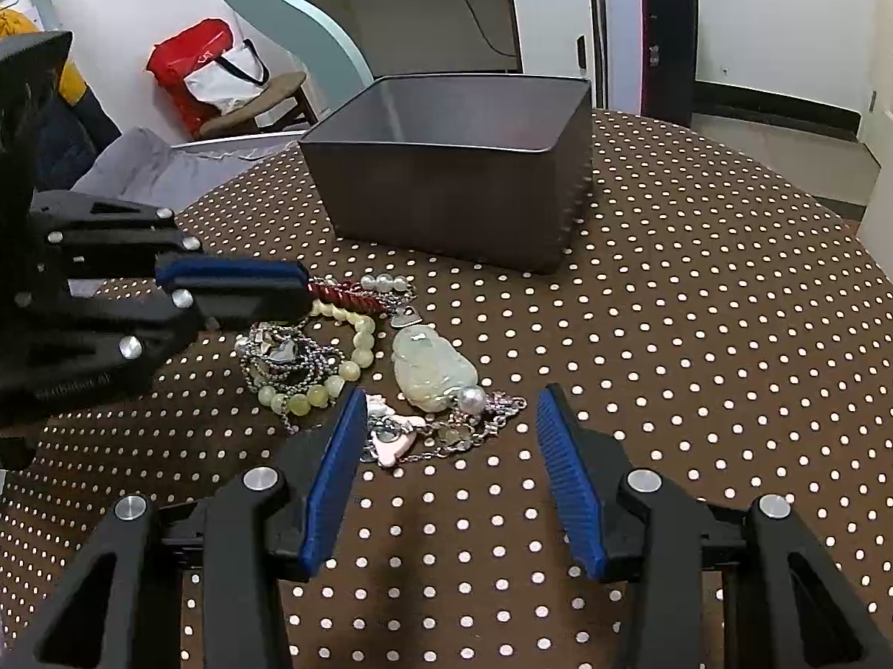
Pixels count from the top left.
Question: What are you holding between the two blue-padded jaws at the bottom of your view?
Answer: Nothing; the jaws are open

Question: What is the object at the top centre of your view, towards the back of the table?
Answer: A dark, open rectangular box

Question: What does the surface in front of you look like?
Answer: A brown tabletop with white polka dots

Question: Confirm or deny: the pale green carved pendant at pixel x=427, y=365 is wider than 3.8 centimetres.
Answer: no

